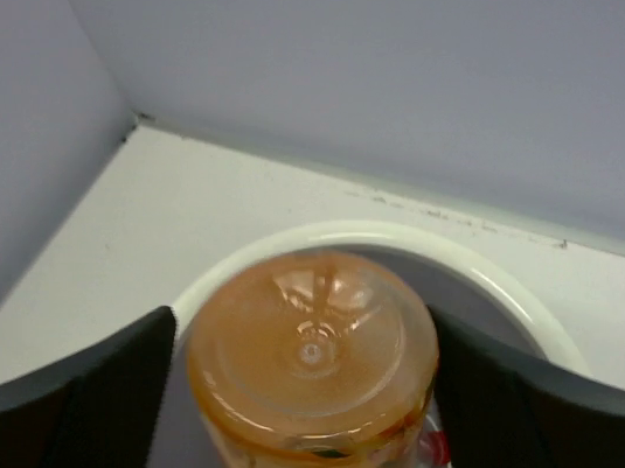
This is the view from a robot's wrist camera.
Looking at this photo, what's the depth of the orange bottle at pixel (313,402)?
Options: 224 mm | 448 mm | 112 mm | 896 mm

112 mm

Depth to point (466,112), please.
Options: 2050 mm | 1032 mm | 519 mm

519 mm

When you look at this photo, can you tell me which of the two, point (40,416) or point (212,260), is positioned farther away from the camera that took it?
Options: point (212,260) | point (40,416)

point (212,260)

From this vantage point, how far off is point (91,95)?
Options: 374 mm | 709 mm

709 mm

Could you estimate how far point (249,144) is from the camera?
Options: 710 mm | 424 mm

710 mm

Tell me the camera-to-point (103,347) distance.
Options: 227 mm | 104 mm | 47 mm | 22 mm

104 mm

